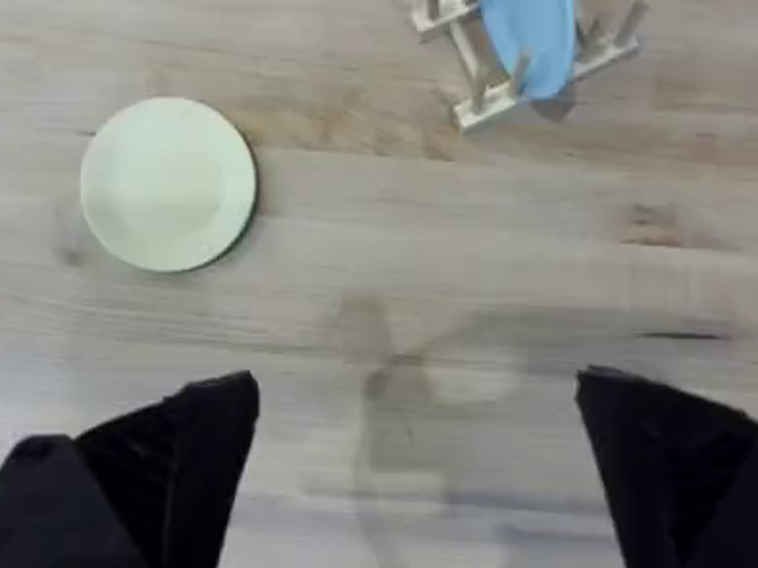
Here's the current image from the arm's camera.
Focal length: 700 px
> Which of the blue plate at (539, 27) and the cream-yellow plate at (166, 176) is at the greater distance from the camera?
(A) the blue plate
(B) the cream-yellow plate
(B) the cream-yellow plate
